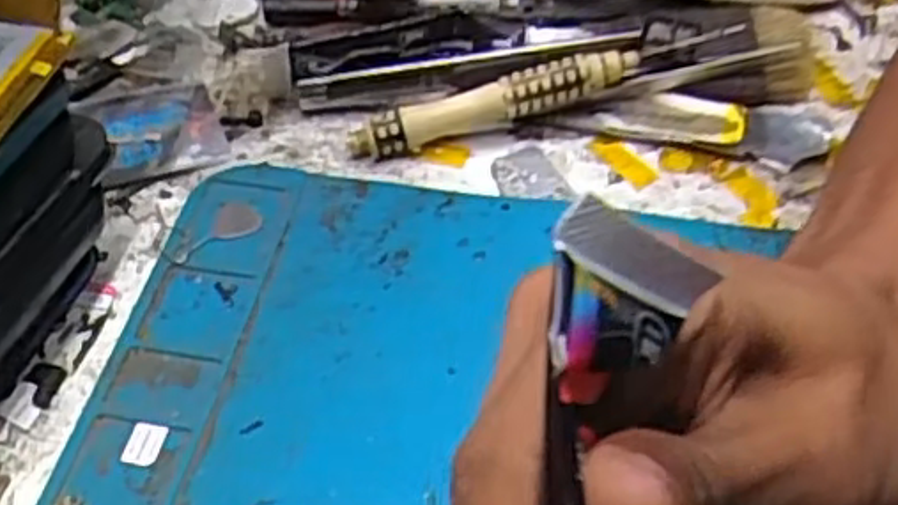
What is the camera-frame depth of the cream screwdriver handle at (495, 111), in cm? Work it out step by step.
Opposite edges: (349, 148), (640, 61)
Actual size across the view ≈ 9.6 cm
Size in pixels = √((640 − 349)² + (148 − 61)²) = 304 px
Focal length ≈ 1030 px
Depth = focal length × actual size ÷ size in pixels = 1030 × 9.6 ÷ 304 = 32.5 cm
